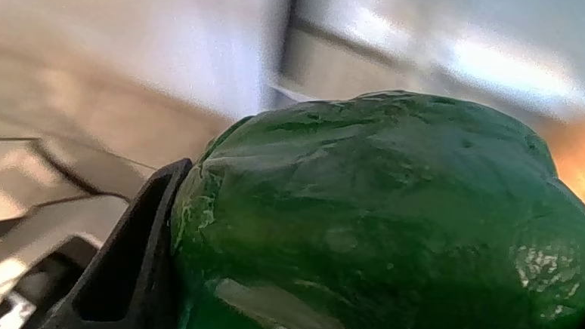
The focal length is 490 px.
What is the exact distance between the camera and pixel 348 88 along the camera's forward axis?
0.428m

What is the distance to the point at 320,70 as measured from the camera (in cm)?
42.7

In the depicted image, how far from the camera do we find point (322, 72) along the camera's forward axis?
42.7 centimetres

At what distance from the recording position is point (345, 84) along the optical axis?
0.428m
